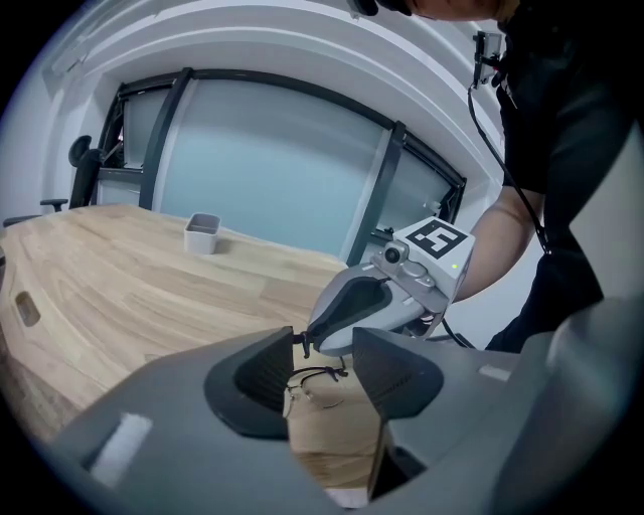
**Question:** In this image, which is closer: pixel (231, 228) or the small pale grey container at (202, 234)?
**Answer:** The small pale grey container at (202, 234), it seems.

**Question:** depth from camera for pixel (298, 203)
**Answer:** Somewhere near 105.1 cm.

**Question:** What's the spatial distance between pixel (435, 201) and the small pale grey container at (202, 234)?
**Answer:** roughly 185.9 cm

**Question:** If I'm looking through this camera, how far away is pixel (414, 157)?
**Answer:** I'd estimate 108.6 cm.

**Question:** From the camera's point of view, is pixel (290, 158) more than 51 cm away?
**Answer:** Yep

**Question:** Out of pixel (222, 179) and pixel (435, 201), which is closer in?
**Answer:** That's pixel (222, 179).

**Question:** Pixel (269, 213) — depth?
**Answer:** Estimated at 103.7 cm.

